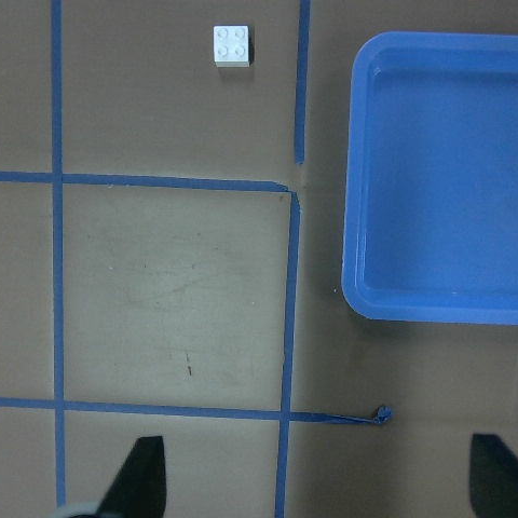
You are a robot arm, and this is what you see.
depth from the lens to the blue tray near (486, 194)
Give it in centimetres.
49.9

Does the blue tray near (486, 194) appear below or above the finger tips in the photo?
above

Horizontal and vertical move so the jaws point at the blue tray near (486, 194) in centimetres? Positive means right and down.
[18.9, -8.5]

